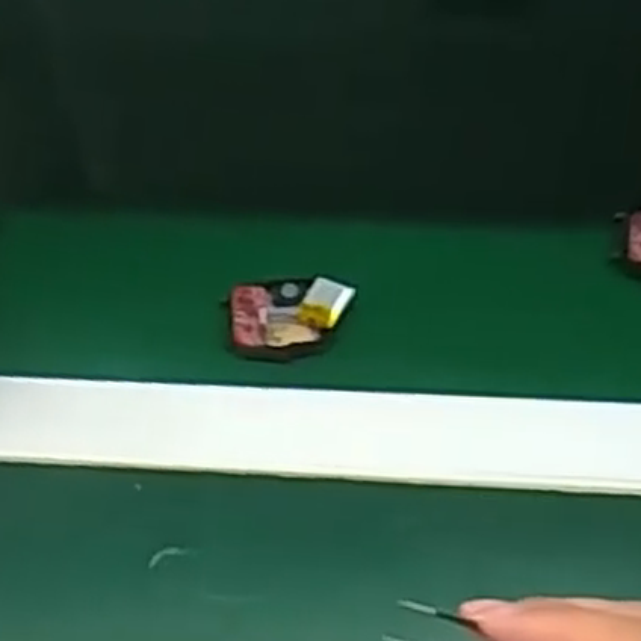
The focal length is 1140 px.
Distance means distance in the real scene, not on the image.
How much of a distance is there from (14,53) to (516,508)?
62.7cm

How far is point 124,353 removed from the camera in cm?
49.9

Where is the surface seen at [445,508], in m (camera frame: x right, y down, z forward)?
(0.050, 0.077, 0.463)

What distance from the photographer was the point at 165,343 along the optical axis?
0.501 m

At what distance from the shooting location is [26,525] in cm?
46.3

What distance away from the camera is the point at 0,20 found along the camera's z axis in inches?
35.25

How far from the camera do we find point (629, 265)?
0.521m

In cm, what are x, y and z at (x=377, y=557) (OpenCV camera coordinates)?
(2.2, 9.5, 45.4)

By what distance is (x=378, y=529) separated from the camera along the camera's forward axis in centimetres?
46.0

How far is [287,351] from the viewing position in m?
0.501

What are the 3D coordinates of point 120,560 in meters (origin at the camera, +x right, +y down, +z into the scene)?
(-0.082, 0.098, 0.459)

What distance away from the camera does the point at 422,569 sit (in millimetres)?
450

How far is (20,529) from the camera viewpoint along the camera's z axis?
0.462m
